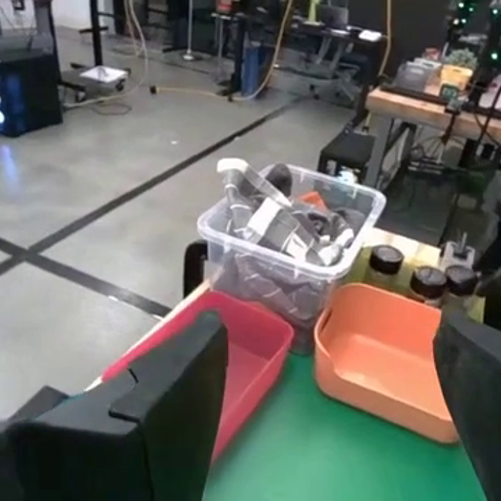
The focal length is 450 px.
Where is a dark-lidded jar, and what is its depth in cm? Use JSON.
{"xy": [427, 287], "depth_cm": 57.4}
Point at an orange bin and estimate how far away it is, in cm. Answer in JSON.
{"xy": [375, 327], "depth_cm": 60.5}
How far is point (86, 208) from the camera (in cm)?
256.8
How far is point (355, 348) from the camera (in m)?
0.600
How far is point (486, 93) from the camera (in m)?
1.985
